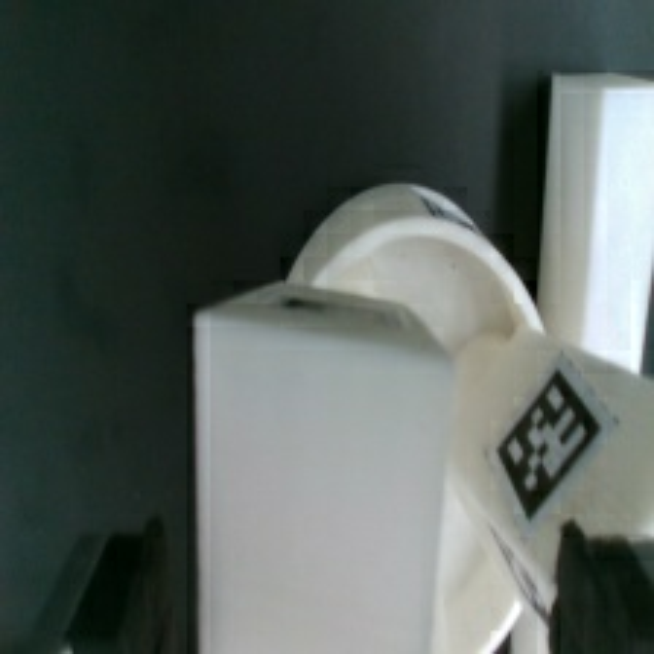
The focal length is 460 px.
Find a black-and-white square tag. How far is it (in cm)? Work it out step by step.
Location: (556, 430)
Endpoints: (520, 416), (576, 463)
Size in the image = √((576 - 520)² + (463 - 416)²) = 73 px
Real size ≈ 1.7 cm
Depth = focal length · real size / size in the image = 460 · 1.7 / 73 = 10.7 cm
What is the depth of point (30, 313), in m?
0.165
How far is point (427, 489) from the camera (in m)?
0.061
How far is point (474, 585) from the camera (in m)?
0.177
